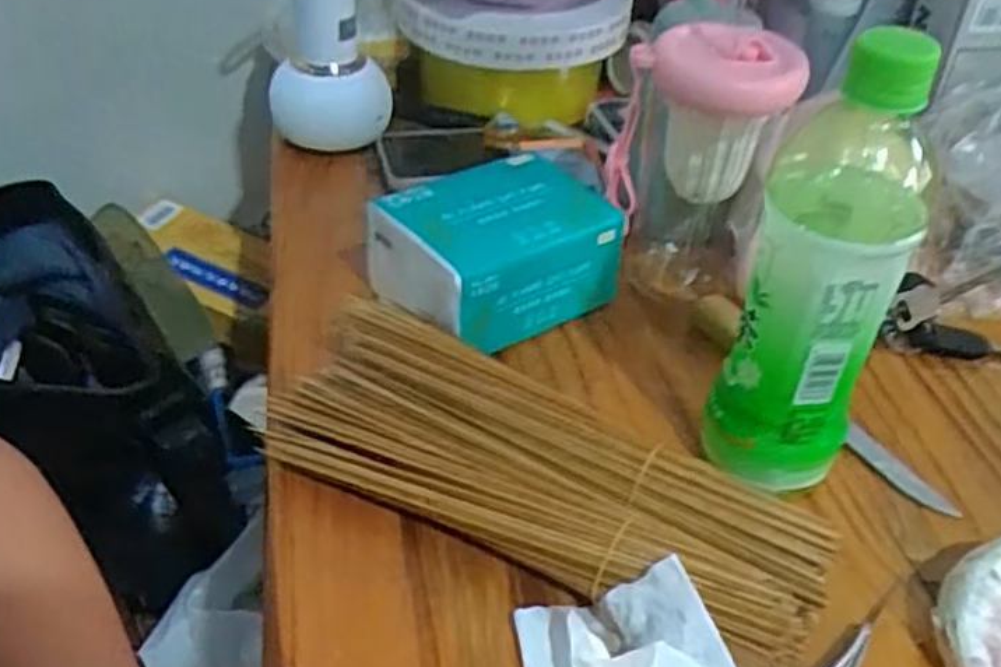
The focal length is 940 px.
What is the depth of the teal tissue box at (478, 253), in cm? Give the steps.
Endpoints: (365, 250), (622, 250)
True span ≈ 14.9 cm
Span in pixels = 622 - 365 = 257 px
Distance from the camera = focal length · true span / span in pixels = 940 · 14.9 / 257 = 54.5 cm
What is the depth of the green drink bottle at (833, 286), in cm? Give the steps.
Endpoints: (895, 25), (768, 490)
True span ≈ 21.1 cm
Span in pixels = √((895 - 768)² + (490 - 25)²) = 482 px
Distance from the camera = focal length · true span / span in pixels = 940 · 21.1 / 482 = 41.1 cm
